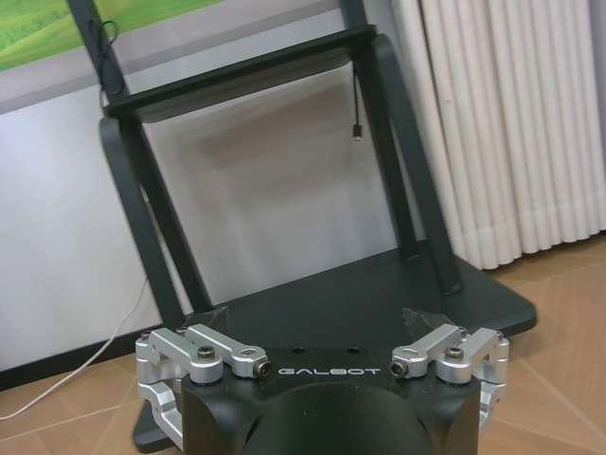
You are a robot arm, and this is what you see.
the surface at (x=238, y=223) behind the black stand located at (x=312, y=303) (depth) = 12.8 cm.
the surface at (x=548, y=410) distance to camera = 51.2 cm.
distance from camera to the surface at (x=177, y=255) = 84.0 cm.
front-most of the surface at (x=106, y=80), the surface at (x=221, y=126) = The surface at (x=106, y=80).
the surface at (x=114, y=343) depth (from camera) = 102.1 cm.
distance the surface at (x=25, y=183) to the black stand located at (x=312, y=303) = 76.6 cm.
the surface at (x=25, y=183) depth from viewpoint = 90.7 cm.
